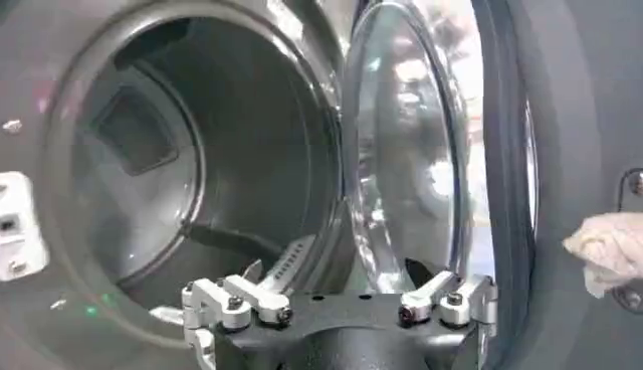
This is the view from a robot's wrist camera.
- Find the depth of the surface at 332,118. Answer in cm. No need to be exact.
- 55 centimeters
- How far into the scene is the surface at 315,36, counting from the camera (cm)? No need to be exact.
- 53 centimeters
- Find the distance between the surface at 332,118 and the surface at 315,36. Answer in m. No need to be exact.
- 0.13 meters
